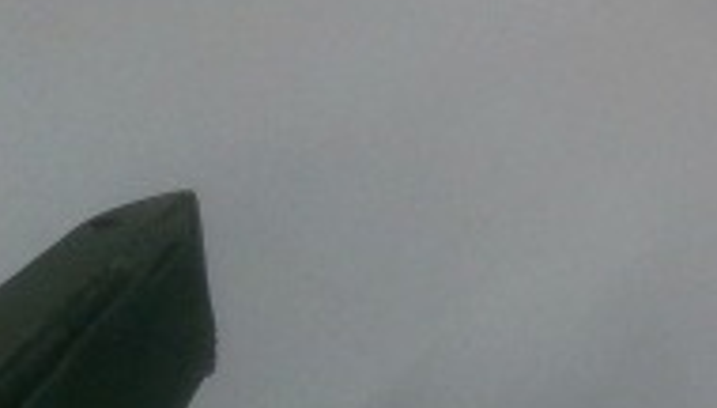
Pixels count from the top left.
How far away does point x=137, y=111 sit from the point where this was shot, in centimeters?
Depth: 18.3 cm.
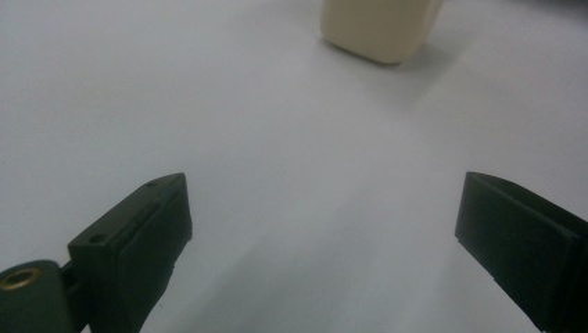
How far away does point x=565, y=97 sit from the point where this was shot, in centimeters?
Depth: 22.8 cm.
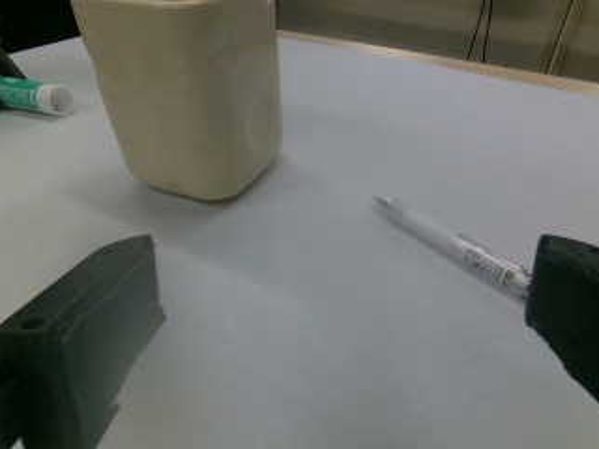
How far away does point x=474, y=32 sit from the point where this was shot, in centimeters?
Depth: 129.2 cm.
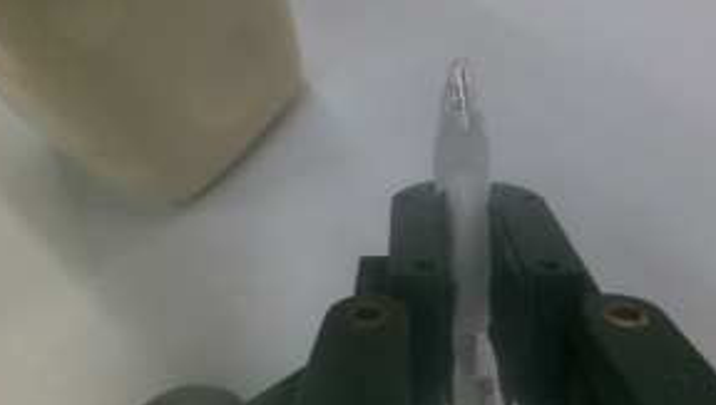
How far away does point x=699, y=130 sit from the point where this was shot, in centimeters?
Depth: 18.5 cm.
